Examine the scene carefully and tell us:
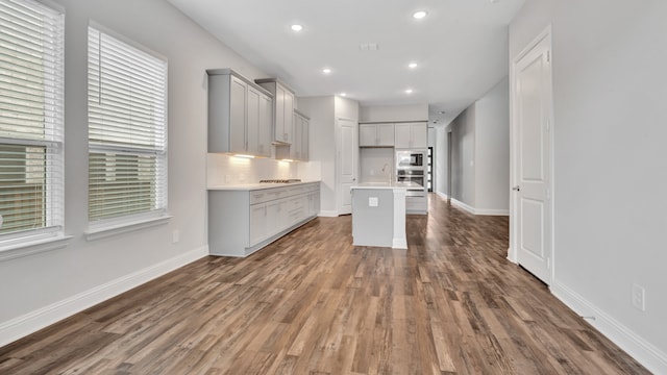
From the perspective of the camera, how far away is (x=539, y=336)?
201cm

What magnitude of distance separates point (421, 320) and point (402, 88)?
17.9ft

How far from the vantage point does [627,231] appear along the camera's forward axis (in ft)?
6.10

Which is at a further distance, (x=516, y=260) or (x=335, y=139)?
(x=335, y=139)

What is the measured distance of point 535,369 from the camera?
1666 millimetres

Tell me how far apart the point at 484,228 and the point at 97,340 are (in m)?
5.90

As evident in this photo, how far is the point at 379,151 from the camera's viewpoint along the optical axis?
865 cm

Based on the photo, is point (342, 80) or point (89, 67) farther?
point (342, 80)

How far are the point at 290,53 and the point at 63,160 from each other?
344 centimetres

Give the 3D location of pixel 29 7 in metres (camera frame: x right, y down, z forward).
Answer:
(-2.04, -1.21, 2.10)

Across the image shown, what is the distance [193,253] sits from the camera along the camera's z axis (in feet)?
12.3

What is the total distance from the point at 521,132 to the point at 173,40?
399 cm

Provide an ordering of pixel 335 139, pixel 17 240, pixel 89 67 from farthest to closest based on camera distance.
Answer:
pixel 335 139 → pixel 89 67 → pixel 17 240

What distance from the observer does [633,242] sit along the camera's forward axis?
182 cm

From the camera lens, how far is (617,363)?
173cm

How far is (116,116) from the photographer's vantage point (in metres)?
2.76

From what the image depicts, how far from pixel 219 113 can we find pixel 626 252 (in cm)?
409

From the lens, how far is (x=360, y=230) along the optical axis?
457cm

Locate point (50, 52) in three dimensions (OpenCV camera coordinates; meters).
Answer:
(-2.01, -0.96, 2.21)

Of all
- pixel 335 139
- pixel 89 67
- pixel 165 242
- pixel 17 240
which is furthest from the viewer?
pixel 335 139

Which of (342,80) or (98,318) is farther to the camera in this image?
(342,80)

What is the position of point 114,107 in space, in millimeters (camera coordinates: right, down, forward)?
(-1930, -701, 2742)

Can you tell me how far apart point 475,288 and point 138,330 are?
275 centimetres
